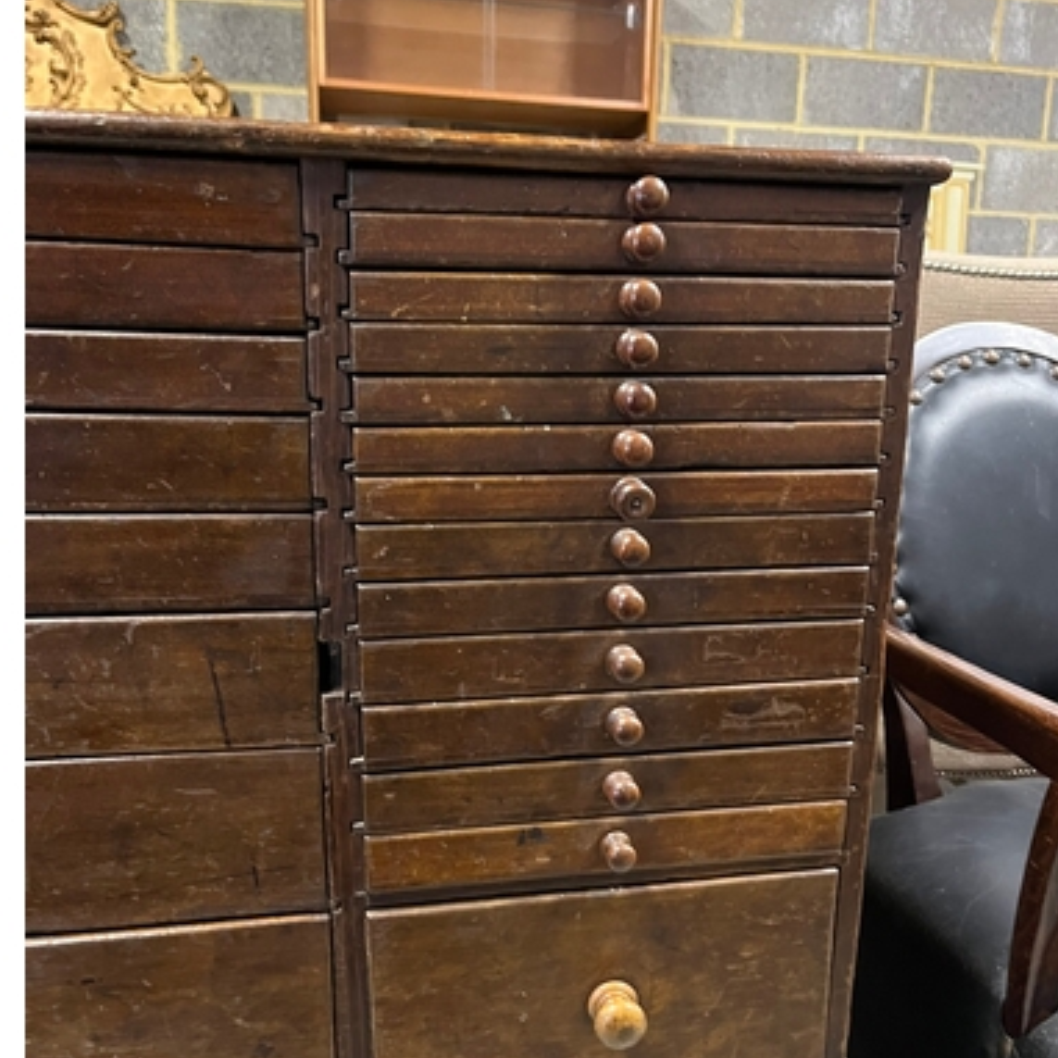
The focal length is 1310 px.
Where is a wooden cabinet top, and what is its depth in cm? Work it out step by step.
Location: (467, 145)
Edges: (26, 129), (951, 170)
Span in pixels = sqrt((951 - 26)^2 + (170 - 129)^2) = 926 px
Actual span: about 63.8 cm
Distance from the camera = focal length * actual span / span in pixels = 1310 * 63.8 / 926 = 90.3 cm
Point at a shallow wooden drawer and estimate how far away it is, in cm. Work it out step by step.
Location: (617, 245)
Edges: (351, 240), (895, 251)
Span in pixels = sqrt((895 - 351)^2 + (251 - 240)^2) = 544 px
Actual span: about 39.3 cm
Distance from the camera = focal length * actual span / span in pixels = 1310 * 39.3 / 544 = 94.6 cm
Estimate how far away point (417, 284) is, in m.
0.929
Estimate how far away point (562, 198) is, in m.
0.939
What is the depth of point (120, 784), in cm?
96.0
